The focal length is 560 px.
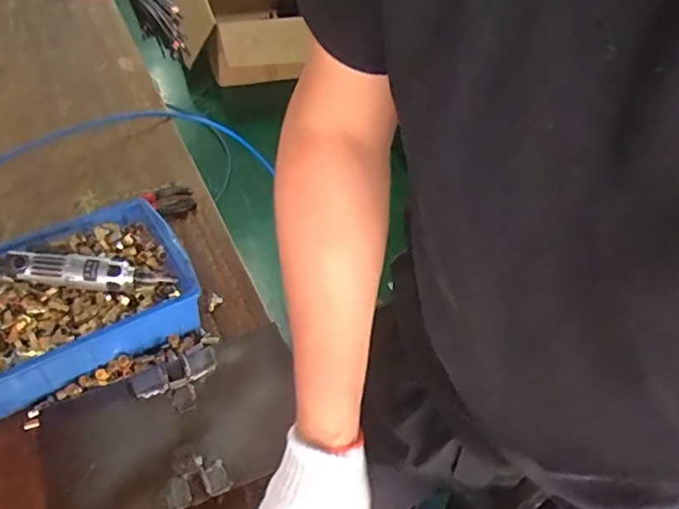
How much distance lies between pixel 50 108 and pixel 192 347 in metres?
0.657

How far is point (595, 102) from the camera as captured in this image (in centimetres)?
24.7

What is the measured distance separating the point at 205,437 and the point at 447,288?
0.372 meters

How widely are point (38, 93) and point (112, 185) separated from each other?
31.6 cm

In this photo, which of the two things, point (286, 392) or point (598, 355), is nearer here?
point (598, 355)

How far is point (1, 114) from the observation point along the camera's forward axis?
100.4cm

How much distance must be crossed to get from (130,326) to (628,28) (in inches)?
22.68

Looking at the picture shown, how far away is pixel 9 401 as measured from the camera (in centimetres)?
60.5

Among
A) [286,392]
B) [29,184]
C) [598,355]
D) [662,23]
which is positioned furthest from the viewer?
[29,184]

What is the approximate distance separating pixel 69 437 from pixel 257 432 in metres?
0.213

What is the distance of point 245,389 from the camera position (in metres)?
0.653

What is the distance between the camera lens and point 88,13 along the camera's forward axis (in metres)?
1.269

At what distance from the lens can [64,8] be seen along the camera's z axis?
1.262m

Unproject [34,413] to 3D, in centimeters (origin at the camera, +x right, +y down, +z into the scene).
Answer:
(-35.5, 18.5, 62.7)

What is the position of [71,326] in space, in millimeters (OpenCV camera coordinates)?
(-319, 85, 641)

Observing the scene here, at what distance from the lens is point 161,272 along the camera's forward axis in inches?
27.83

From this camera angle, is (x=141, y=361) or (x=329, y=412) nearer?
(x=329, y=412)

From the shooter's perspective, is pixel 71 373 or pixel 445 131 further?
pixel 71 373

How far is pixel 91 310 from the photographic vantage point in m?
0.656

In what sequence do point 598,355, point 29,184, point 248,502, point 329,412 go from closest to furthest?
1. point 598,355
2. point 329,412
3. point 248,502
4. point 29,184

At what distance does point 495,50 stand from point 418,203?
0.110m

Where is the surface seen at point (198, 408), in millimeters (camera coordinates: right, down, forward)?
(-164, 177, 637)

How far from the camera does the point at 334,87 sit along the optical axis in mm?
392
